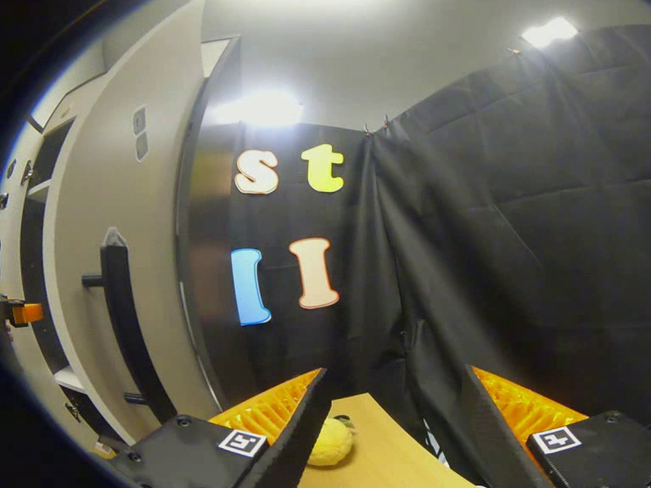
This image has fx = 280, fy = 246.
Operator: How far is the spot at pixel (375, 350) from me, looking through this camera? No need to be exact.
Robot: The camera is separated from the spot at pixel (375, 350) by 0.99 m.
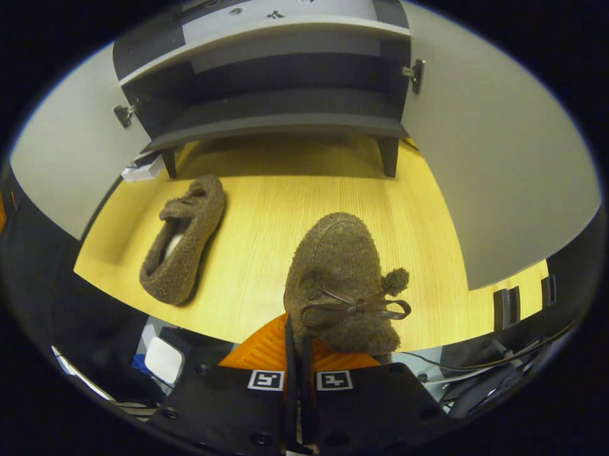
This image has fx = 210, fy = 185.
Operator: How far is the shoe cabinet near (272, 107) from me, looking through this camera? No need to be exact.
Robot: The camera is separated from the shoe cabinet near (272, 107) by 0.30 m.
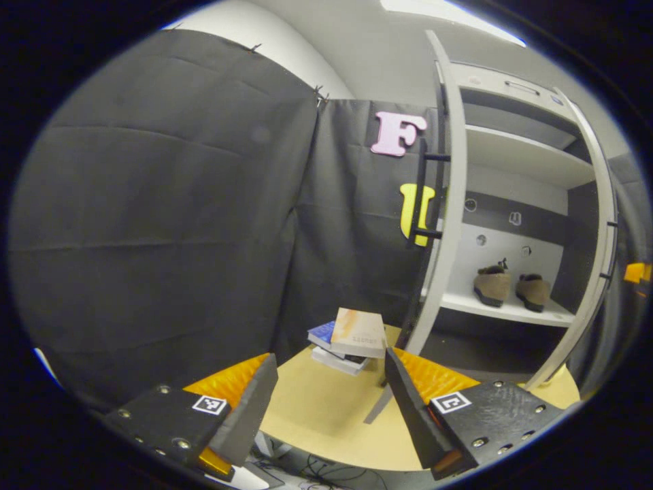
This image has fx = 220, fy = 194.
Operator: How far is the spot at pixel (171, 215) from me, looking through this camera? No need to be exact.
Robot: The camera is separated from the spot at pixel (171, 215) by 0.54 m.
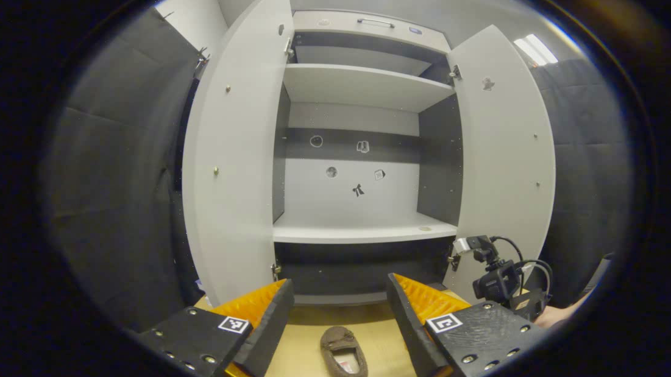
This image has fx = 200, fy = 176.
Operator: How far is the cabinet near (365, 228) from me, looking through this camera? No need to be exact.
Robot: The camera is separated from the cabinet near (365, 228) by 0.43 m.
